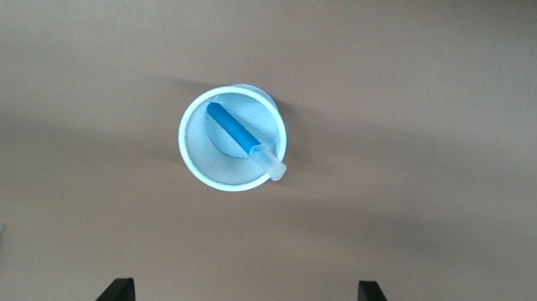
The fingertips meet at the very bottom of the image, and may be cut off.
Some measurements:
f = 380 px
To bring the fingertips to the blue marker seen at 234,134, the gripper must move 28 mm left, 53 mm up and 224 mm forward.
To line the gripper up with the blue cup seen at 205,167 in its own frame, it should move 51 mm left and 27 mm up.
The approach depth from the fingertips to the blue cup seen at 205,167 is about 182 mm.
